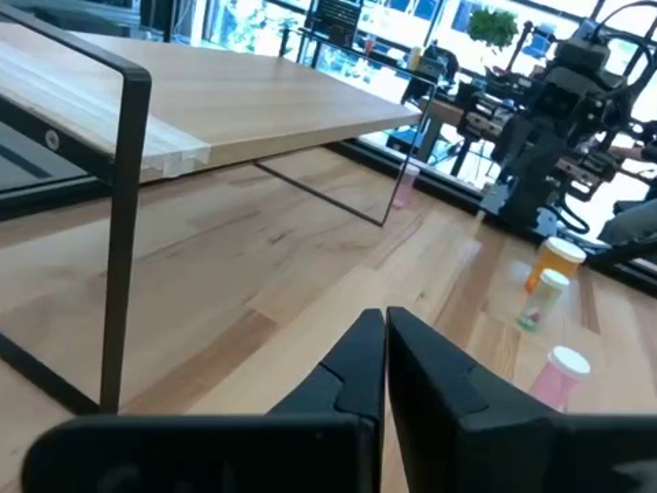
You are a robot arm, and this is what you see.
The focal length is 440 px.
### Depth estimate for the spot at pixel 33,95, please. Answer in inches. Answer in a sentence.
It's 7.6 inches away.

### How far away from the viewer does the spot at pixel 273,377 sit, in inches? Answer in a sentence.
The spot at pixel 273,377 sits about 11.6 inches away.

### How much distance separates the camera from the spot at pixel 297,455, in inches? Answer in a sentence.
I'd estimate 1.4 inches.

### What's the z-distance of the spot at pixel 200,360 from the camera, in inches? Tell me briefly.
Roughly 11.3 inches from the viewpoint.

